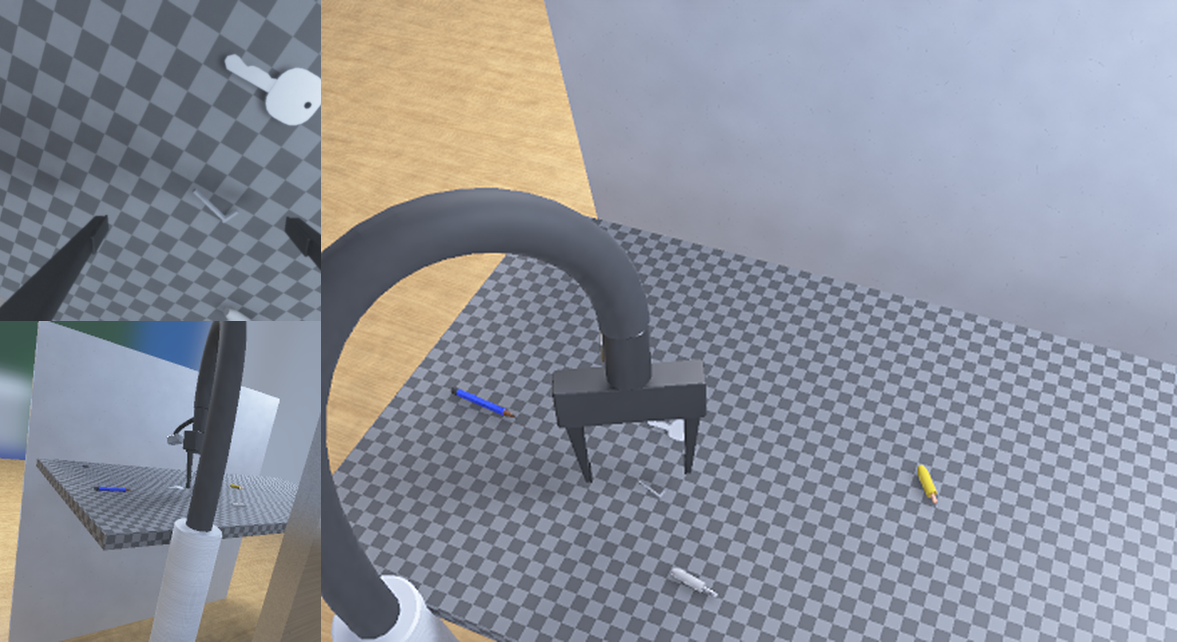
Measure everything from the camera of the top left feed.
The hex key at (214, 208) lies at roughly 0.15 metres from the camera.
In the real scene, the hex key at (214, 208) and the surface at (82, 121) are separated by 0.10 metres, point to point.
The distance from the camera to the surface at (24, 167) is 0.17 metres.
